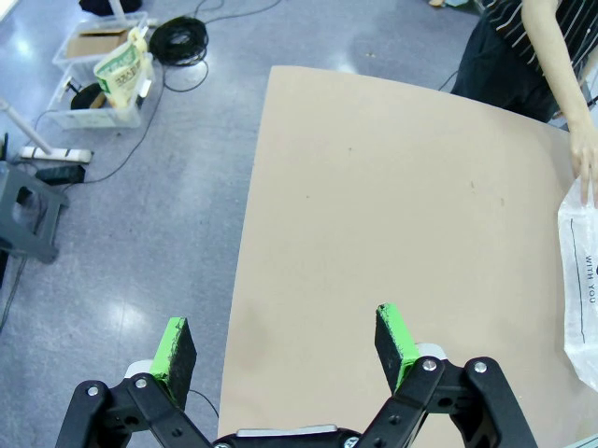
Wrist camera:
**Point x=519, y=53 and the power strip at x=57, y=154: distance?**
I get 184.9 cm.

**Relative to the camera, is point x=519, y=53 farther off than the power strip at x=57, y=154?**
Nope.

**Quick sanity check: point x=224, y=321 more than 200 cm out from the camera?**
Nope.

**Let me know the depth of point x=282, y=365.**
37.2 cm, roughly.

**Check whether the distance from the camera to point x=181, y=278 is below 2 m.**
Yep.

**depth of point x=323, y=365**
Looks like 37.5 cm.

